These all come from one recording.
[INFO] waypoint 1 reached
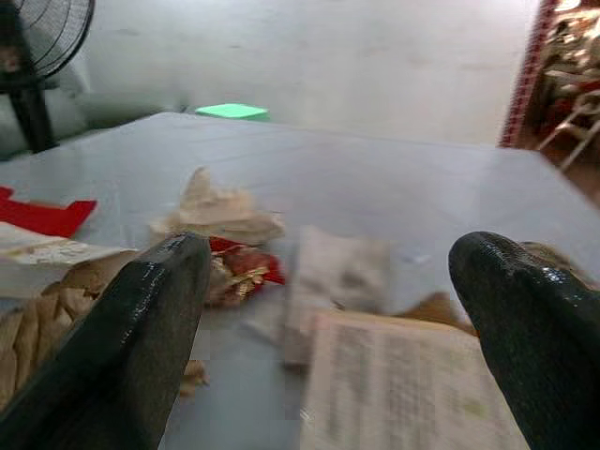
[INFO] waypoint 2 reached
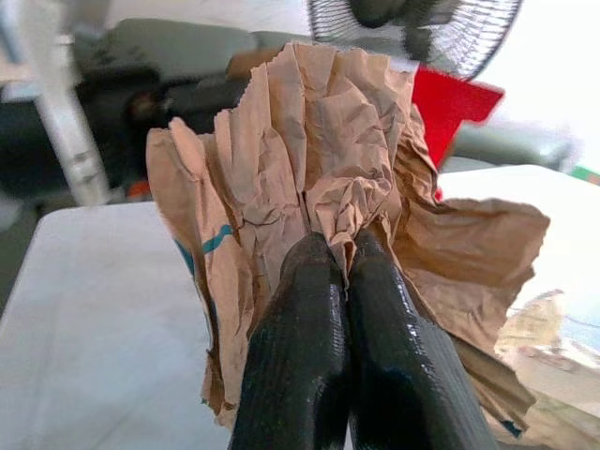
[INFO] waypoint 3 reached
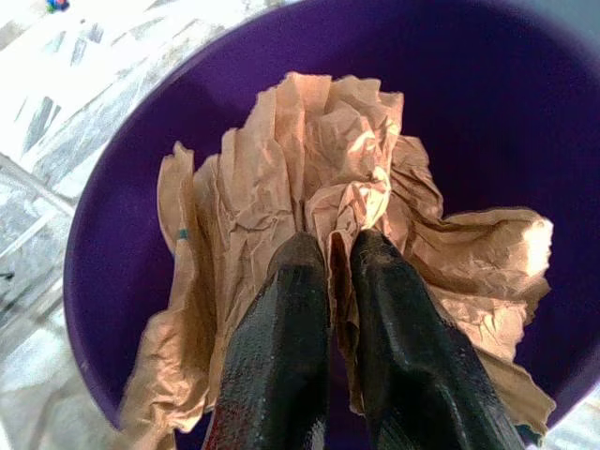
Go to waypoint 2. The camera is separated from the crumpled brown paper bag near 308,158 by 0.115 metres.
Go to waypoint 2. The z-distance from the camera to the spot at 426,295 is 0.114 metres.
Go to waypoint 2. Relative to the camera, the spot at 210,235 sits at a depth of 0.107 metres.
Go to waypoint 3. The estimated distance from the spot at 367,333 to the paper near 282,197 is 0.059 metres.
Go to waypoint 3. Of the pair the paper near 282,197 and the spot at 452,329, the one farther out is the paper near 282,197.
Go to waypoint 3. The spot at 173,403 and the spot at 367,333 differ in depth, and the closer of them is the spot at 367,333.
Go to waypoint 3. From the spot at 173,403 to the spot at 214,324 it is 0.030 metres.
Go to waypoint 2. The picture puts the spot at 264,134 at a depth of 0.114 metres.
